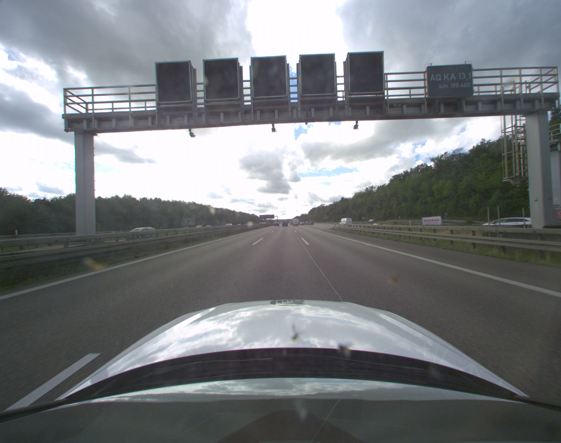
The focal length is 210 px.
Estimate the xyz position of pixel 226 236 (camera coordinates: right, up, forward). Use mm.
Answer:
(-6686, -1823, 24359)

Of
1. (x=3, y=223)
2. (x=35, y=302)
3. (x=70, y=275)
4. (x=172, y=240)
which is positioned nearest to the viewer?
(x=35, y=302)

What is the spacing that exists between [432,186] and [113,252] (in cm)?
9101

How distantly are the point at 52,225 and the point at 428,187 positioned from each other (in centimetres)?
10900

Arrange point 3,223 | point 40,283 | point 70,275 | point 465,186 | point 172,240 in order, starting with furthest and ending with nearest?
point 465,186 > point 3,223 > point 172,240 > point 70,275 > point 40,283

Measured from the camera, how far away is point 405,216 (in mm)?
76094

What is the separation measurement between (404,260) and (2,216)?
61090 millimetres

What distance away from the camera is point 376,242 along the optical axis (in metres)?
15.2

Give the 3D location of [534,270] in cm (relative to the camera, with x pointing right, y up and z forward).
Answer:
(717, -143, 603)

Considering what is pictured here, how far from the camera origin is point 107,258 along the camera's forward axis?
905cm

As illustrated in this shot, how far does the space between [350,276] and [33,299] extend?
24.0 feet

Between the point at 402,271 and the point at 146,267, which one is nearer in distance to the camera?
the point at 402,271

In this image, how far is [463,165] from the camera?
229 ft

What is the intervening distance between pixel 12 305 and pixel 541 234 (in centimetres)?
1591

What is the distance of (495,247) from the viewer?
964 cm

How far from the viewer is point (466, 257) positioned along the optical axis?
330 inches

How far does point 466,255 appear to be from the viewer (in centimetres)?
890

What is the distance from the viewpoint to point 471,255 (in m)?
8.79

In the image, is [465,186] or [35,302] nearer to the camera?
[35,302]

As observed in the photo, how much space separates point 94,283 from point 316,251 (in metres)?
8.36

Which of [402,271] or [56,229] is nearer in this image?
[402,271]

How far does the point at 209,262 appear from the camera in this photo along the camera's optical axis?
8.32 meters

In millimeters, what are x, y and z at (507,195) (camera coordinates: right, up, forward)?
(48239, 5235, 45388)
